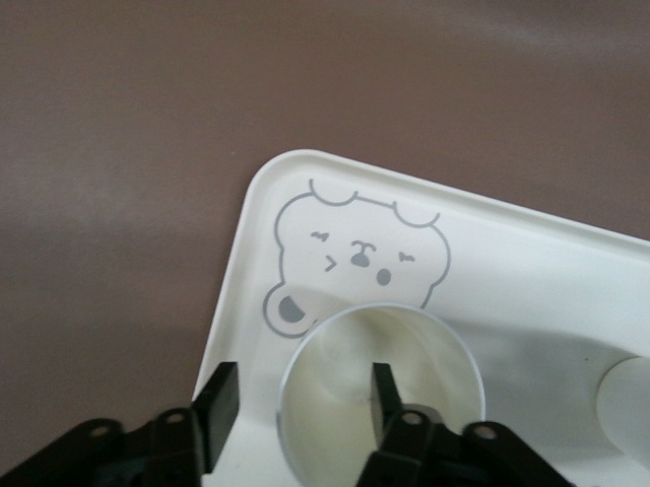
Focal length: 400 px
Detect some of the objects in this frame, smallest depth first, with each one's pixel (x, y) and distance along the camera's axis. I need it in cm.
white cup: [325, 426]; 18.2 cm
white cup: [623, 404]; 22.4 cm
white tray: [544, 304]; 23.3 cm

